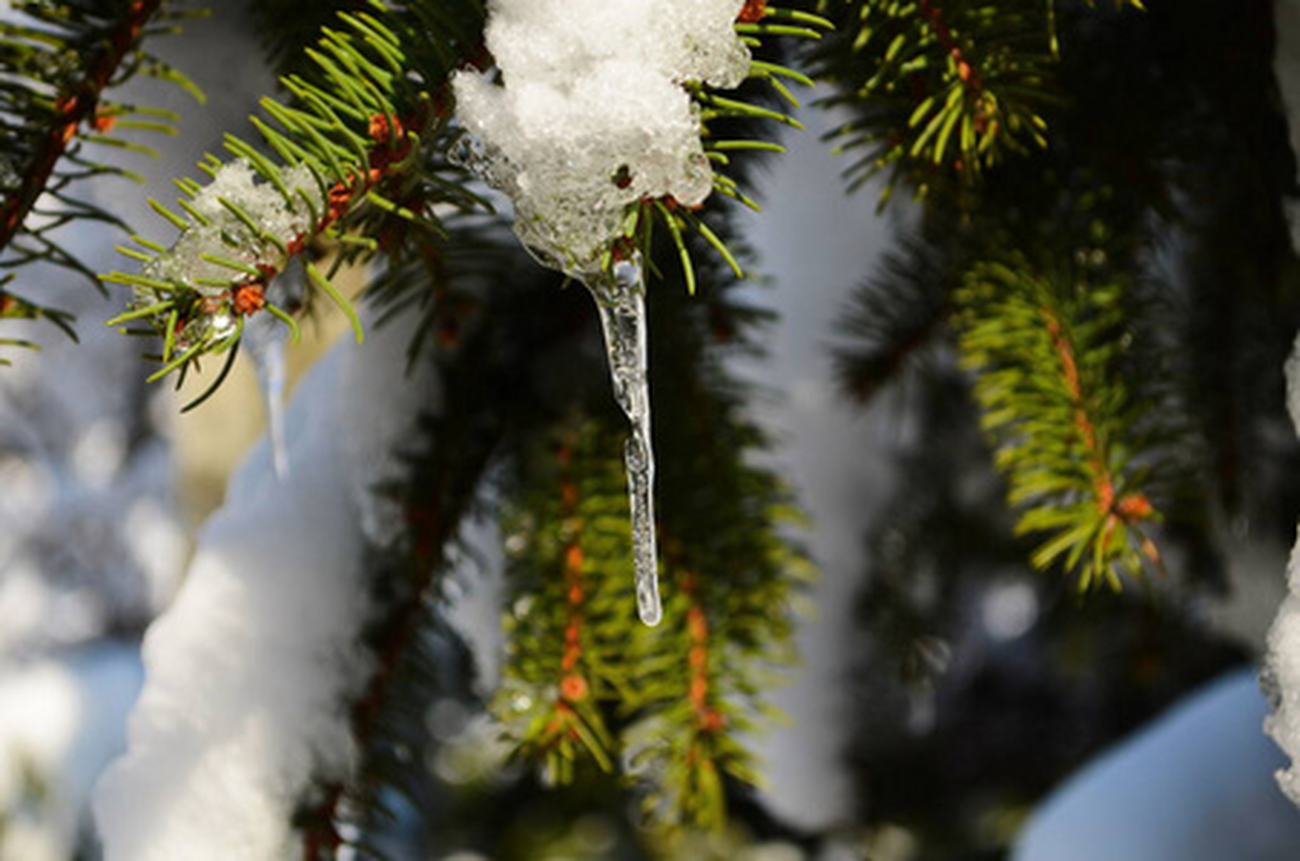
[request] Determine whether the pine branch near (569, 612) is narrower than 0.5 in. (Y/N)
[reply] N
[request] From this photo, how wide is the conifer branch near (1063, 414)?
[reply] 1.3 in
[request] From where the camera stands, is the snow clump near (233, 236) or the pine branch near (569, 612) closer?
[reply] The snow clump
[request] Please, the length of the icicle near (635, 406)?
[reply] 2.5 in
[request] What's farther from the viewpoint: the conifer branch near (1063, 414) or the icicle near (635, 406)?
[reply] The conifer branch
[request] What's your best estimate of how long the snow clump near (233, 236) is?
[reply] 1.3 in
